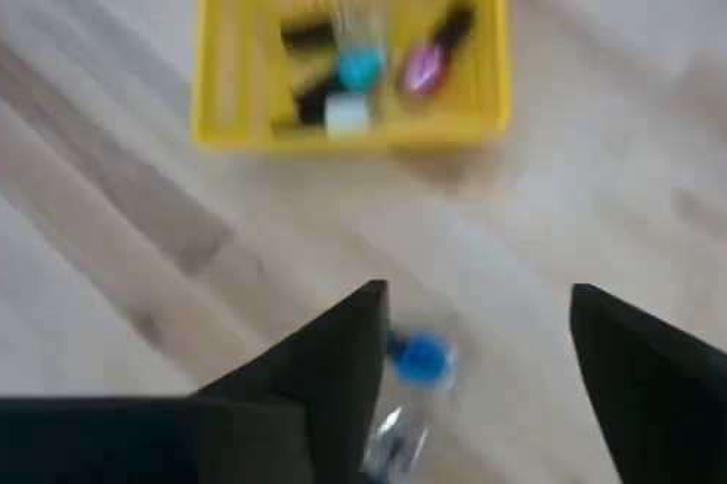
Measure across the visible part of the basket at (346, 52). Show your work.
Real size ≈ 15.2 cm
Edge pixels: (195, 52), (506, 52)
Apparent size = 506 - 195 = 311 px
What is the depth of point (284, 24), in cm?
28.6
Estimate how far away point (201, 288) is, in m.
0.280
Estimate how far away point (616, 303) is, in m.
0.091
